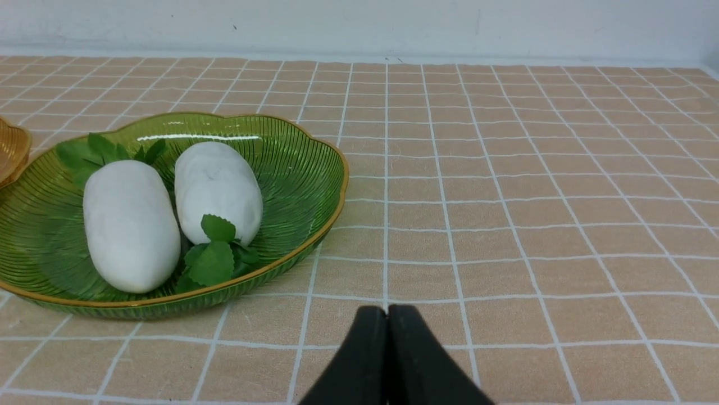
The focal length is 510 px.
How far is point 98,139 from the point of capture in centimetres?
41.5

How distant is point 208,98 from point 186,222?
31.7 centimetres

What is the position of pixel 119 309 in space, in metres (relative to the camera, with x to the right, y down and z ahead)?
(-0.140, 0.055, 0.287)

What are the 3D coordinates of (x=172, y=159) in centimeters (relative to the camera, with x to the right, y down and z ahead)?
(-17.2, -4.6, 44.5)

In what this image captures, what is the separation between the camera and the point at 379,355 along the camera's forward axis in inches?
3.59

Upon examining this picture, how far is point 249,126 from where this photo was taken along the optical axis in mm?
469

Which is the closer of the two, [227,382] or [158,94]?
[227,382]

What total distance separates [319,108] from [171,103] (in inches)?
6.82

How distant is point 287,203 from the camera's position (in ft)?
1.38

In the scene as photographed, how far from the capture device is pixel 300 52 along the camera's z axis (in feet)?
2.49

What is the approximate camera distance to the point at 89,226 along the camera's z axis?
32.7cm

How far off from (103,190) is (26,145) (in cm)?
14.2

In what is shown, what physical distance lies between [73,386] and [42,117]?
1.316ft

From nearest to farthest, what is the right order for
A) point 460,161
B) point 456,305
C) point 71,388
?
point 71,388 < point 456,305 < point 460,161

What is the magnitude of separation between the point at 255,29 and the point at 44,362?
577mm

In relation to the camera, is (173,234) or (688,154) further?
(688,154)

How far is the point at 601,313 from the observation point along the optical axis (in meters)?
0.33

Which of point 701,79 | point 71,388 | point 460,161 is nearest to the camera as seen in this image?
point 71,388

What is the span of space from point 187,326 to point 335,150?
182mm

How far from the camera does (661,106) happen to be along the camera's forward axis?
61.8 centimetres

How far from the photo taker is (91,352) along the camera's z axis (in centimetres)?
29.1

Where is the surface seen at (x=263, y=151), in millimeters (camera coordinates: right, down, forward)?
(-97, -55, 462)

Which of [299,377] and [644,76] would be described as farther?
[644,76]
